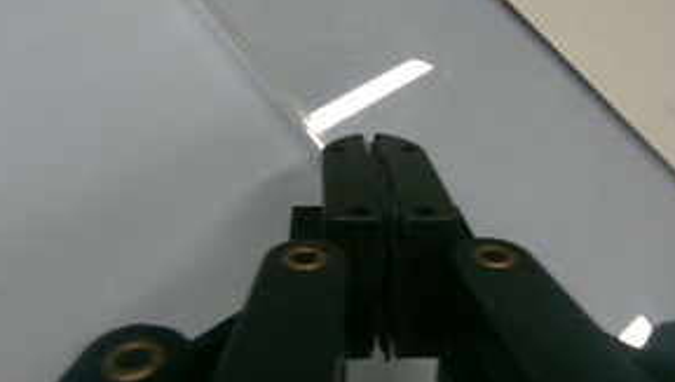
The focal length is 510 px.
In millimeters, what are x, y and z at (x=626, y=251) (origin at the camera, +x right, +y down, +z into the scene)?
(62, 13, 108)

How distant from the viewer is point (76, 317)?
0.090 metres

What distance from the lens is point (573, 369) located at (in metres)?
0.054

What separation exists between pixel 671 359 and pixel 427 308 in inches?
1.28

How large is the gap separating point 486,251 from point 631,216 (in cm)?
5.8

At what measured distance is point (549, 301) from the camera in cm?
6.5

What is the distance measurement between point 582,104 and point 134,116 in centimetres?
10.5

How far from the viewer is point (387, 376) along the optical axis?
3.45 inches

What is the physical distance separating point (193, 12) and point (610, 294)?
0.112m

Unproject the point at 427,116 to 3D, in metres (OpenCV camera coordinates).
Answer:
(0.020, -0.017, 0.116)

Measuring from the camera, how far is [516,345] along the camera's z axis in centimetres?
5.7

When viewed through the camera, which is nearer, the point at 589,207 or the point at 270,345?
the point at 270,345

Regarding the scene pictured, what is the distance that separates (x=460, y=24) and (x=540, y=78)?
0.025 metres

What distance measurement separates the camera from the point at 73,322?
9.0 cm

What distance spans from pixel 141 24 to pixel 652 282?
0.418ft

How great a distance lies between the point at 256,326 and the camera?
6.0 cm

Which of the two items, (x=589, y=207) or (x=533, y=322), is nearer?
(x=533, y=322)

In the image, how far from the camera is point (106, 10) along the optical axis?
0.128m

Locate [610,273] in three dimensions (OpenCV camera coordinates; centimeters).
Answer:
(5.7, 1.7, 10.6)

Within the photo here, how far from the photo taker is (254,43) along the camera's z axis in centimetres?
11.7
